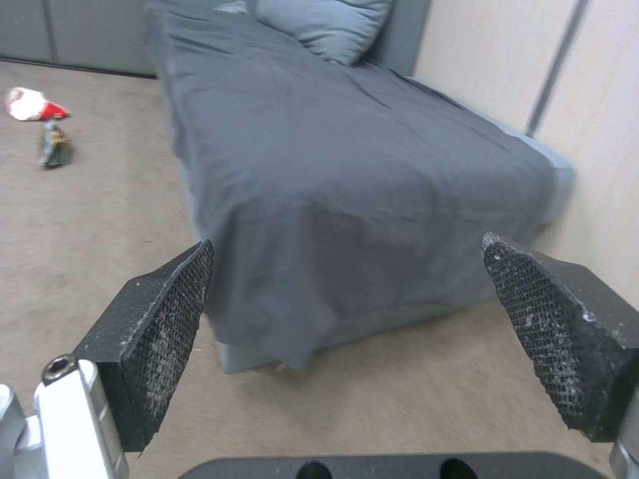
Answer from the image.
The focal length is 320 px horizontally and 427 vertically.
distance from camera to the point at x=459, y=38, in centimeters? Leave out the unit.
92.7
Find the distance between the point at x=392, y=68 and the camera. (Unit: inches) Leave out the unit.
43.9
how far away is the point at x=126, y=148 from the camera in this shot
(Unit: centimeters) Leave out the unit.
102.3
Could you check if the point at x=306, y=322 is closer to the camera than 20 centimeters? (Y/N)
N
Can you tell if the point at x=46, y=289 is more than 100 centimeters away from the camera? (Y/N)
N
